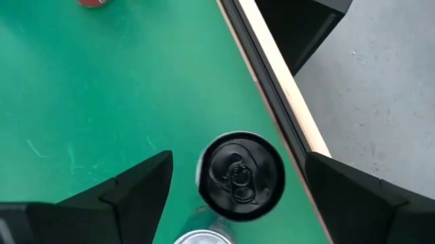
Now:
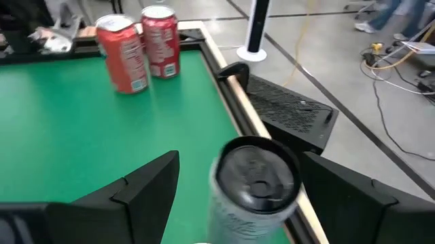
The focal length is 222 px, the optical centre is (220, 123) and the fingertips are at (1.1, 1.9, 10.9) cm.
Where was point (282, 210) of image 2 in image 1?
[262, 216]
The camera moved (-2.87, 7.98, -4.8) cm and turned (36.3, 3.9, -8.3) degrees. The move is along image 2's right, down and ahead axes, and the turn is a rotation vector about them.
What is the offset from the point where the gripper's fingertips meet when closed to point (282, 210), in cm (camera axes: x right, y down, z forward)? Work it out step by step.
Same point in image 1: (262, 216)
Lens distortion: small
Corrected for the turn = (262, 216) rotated by (-36.3, -3.9, 8.3) degrees = (233, 499)
Disparity in y = 499 − 210 = 289 px
Pixels from centre = 499 − 123 = 376 px
Depth = (focal length × move down − pixels from centre × move ahead) ÷ disparity = (222 × 7.98 − 376 × (-4.8)) ÷ 289 = (1771.56 − (-1804.8)) ÷ 289 = 3576.36 ÷ 289 = 12.4 cm
Right of the camera = (x − centre x) × depth ÷ focal length = (282 − 220) × 12.4 ÷ 222 = 3.5 cm
Down from the camera = (y − centre y) × depth ÷ focal length = (210 − 123) × 12.4 ÷ 222 = 4.9 cm
Offset = (right, down, depth) − fingertips = (3.5, 4.9, 12.4) − (1.1, 1.9, 10.9) = (2.4, 3.0, 1.5) cm
Would closing now pinch that exact spot? no
